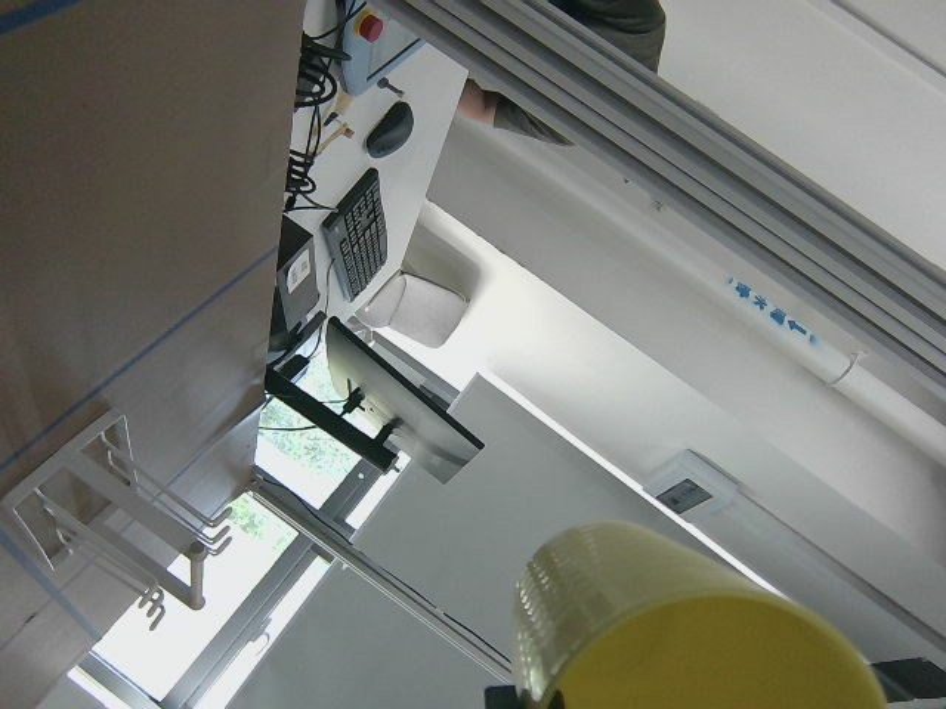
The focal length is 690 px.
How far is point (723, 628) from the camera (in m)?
0.198
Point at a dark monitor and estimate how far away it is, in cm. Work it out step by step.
Position in the image: (435, 439)
Opposite edges: (327, 347), (463, 465)
Size in pixels = √((463 - 327)² + (465 - 347)²) = 180 px
Real size ≈ 31.5 cm
Depth = focal length × real size / size in pixels = 690 × 31.5 / 180 = 120.8 cm
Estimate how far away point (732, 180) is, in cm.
44.5
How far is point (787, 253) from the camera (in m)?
0.456
